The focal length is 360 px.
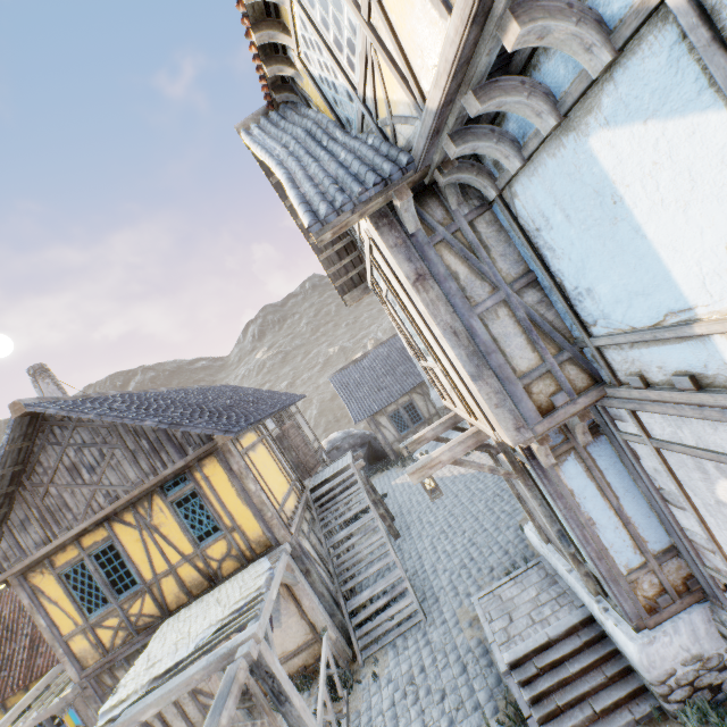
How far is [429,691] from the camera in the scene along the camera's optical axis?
21.6ft

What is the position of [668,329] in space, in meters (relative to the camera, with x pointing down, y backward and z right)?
(-0.25, -2.75, 2.31)

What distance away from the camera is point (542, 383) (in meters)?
3.92

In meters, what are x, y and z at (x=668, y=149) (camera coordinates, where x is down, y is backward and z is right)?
(-1.24, -2.10, 1.76)

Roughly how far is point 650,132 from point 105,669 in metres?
13.2

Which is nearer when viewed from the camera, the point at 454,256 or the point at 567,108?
the point at 567,108

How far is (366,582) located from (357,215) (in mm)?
11022

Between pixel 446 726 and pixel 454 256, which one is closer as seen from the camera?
pixel 454 256

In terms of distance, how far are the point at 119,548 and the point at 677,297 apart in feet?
36.5

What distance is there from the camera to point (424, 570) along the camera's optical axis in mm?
9906

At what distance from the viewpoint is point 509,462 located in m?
5.26

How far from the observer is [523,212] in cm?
350

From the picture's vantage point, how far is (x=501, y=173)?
345 cm

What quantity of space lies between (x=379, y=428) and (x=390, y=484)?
3422 millimetres

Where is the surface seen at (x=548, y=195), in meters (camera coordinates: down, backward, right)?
(-1.43, -3.10, 1.58)

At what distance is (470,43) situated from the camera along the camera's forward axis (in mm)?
2209

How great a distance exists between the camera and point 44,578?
855cm

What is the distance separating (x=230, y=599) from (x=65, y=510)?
4.53m

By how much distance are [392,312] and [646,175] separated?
4.91 m

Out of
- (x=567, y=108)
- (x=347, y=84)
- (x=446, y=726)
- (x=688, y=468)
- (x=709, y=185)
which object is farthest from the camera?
(x=446, y=726)

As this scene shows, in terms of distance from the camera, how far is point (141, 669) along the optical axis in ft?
21.8

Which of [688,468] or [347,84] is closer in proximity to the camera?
[688,468]

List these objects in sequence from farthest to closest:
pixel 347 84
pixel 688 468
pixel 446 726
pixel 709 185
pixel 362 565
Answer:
1. pixel 362 565
2. pixel 446 726
3. pixel 347 84
4. pixel 688 468
5. pixel 709 185
